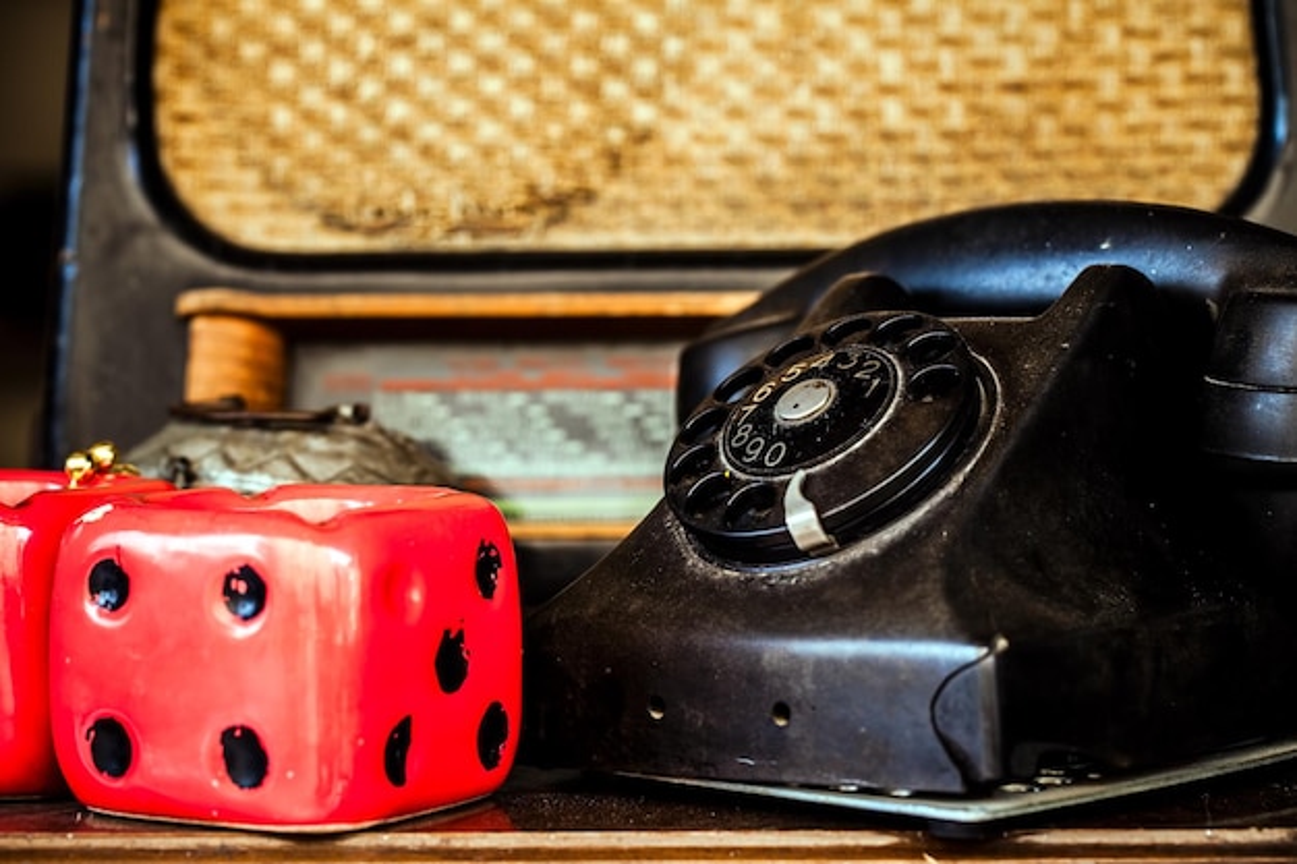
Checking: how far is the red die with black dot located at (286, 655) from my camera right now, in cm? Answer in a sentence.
Along the camera's viewing axis, the red die with black dot located at (286, 655) is 45cm out.
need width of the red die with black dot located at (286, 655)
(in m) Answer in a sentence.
For the red die with black dot located at (286, 655), the width is 0.07m.
